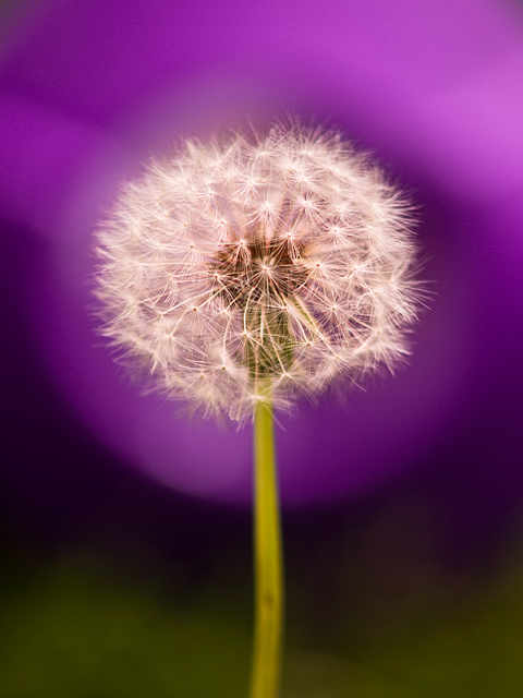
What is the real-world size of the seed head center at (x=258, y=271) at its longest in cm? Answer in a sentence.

I'd put the seed head center at (x=258, y=271) at 1.3 centimeters.

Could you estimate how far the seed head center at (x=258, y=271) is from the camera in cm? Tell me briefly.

9.2 centimeters from the camera.

